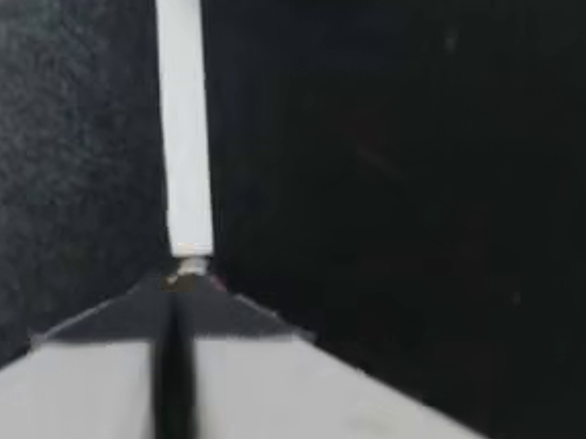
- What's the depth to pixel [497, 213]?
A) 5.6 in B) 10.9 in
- B
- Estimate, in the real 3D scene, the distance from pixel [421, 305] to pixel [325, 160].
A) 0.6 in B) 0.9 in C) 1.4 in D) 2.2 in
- C
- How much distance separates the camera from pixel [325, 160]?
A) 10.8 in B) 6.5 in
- A
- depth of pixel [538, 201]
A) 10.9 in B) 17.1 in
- A
